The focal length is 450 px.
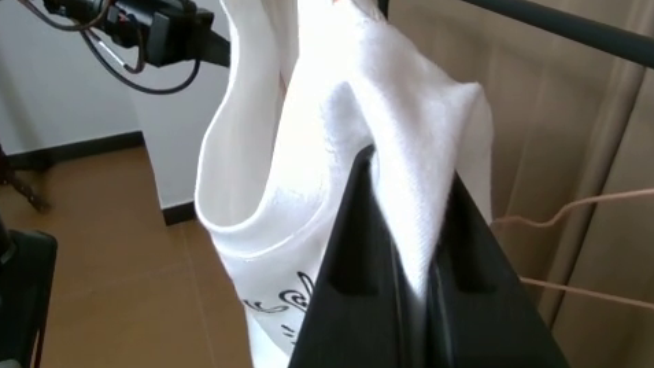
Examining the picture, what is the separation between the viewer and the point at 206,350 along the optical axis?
1.404m

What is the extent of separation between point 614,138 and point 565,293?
40.6 centimetres

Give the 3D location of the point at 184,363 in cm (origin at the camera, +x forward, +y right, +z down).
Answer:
(137.1, -42.7, 53.8)

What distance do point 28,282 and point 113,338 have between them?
995mm

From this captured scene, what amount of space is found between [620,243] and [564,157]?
203mm

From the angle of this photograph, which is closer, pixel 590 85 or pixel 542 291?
pixel 590 85

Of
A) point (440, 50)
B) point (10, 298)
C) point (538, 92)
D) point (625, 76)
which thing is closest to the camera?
point (10, 298)

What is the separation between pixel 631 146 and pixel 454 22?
544mm

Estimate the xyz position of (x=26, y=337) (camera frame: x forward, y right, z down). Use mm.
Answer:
(513, -329, 168)

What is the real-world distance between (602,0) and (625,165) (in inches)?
11.97

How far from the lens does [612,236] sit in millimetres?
827

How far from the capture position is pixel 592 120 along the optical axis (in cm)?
80.0

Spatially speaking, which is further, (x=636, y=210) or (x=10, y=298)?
(x=636, y=210)

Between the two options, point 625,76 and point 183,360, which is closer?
point 625,76

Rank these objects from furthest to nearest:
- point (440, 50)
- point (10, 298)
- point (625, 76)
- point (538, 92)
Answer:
point (440, 50) → point (538, 92) → point (625, 76) → point (10, 298)

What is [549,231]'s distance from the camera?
0.967 metres

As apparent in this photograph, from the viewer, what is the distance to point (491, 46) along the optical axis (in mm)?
997

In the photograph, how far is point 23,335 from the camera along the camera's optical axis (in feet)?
1.680

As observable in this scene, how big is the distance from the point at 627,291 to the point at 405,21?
2.993 ft

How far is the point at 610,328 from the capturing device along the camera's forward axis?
0.893m

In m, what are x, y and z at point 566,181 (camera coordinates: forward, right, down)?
(0.891, 0.510, -0.005)

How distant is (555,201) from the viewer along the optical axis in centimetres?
93.4

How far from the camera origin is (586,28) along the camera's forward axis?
442mm
